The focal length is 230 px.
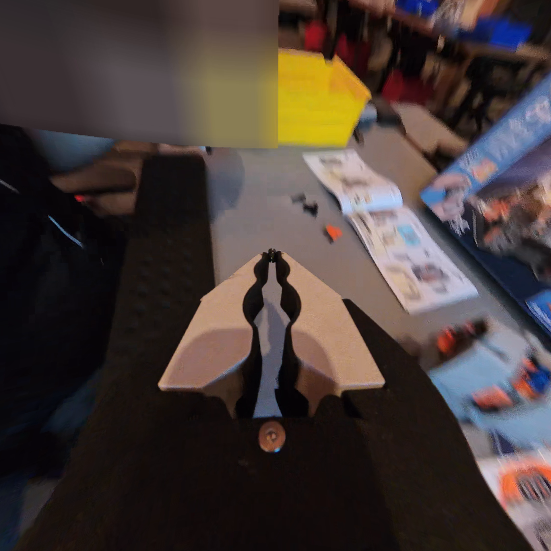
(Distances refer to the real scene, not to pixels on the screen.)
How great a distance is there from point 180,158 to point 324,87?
0.449m

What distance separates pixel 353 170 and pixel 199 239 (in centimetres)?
34.8

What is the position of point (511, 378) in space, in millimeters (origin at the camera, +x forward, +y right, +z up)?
(144, 147, -64)

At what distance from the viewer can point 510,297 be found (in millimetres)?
329

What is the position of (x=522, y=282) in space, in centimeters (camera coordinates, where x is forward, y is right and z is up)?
(29.4, 31.4, -0.9)

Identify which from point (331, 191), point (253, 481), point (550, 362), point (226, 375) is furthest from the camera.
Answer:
point (331, 191)

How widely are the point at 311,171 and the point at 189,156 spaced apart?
0.226 meters

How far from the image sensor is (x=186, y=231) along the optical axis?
0.990 ft

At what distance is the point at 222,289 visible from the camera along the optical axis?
4.04 inches

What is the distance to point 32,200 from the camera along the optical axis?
246mm

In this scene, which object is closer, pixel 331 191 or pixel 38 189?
pixel 38 189

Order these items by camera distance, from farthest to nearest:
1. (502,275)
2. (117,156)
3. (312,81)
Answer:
(312,81), (117,156), (502,275)

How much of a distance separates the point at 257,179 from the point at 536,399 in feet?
1.376

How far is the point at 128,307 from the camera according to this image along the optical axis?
23.4cm

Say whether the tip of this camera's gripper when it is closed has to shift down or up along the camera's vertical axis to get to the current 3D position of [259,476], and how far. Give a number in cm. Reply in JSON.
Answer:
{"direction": "down", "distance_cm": 5.2}

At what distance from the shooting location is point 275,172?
1.436ft

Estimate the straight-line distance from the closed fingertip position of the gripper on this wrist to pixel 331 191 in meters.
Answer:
0.303

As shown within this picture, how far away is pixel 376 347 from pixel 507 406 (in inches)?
6.12

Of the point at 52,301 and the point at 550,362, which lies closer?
the point at 550,362

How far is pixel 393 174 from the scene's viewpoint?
48.4cm

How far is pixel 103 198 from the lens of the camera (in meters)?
0.494

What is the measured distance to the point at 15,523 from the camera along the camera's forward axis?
221 mm

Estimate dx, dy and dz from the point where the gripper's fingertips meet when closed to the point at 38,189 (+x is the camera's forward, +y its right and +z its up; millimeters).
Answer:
(108, -265, 84)

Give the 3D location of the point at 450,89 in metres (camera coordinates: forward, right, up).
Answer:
(2.675, 2.031, 2.157)

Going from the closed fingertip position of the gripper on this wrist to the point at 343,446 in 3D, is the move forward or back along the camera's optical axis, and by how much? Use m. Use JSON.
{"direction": "back", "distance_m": 0.105}

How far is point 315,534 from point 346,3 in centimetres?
419.3

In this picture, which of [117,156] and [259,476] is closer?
[259,476]
